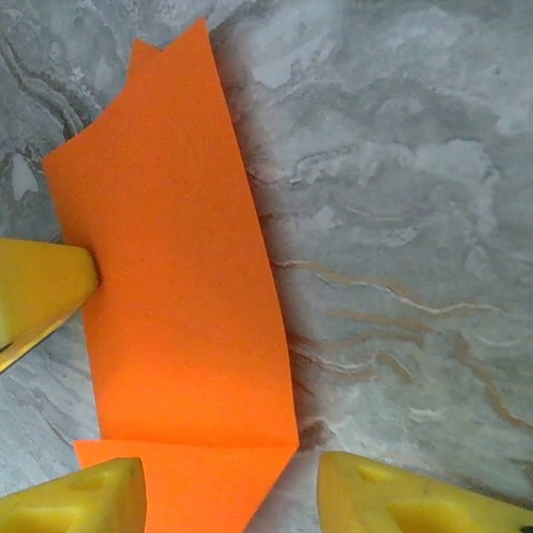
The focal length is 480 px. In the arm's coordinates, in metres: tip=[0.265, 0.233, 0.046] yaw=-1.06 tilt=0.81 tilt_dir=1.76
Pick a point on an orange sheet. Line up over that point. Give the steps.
Orange sheet: at (149, 188)
Where the gripper would land: (322, 423)
Gap right in the picture ≈ -0.056 m
Gap up in the picture ≈ 0.055 m
Picture right, in the arm's axes = (cos(yaw), sin(yaw)) = (cos(-1.06), sin(-1.06)) = (0.489, -0.872)
Picture up, in the arm's axes = (-sin(yaw), cos(yaw)) = (0.872, 0.489)
Move = gap right × picture right + gap up × picture up = -0.056 × (0.489, -0.872) + 0.055 × (0.872, 0.489) = (0.021, 0.076) m
New position = tip + move = (0.265, 0.233) + (0.021, 0.076) = (0.286, 0.309) m
Distance to move = √(0.021² + 0.076²) = 0.079 m
Already lined up (within 0.02 m)? 0.079 ≥ 0.02, so no
